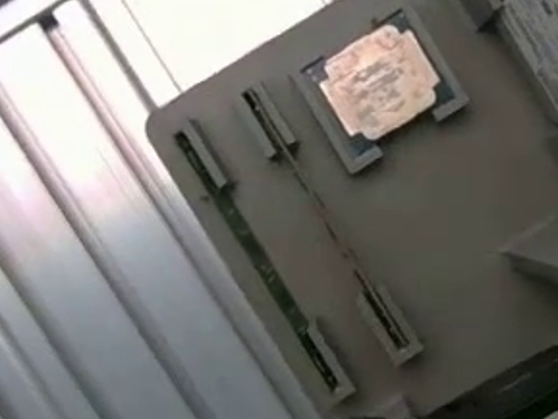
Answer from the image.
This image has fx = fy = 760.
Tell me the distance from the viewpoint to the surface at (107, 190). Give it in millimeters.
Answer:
Approximately 380 millimeters.
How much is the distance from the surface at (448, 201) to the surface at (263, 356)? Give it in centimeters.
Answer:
The distance is about 11.7 centimeters.
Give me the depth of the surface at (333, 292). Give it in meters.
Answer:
Approximately 0.361 meters.
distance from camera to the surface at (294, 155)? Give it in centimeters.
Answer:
Depth: 36.2 centimeters.
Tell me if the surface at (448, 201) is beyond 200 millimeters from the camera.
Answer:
yes
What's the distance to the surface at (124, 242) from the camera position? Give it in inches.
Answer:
Around 14.9 inches.
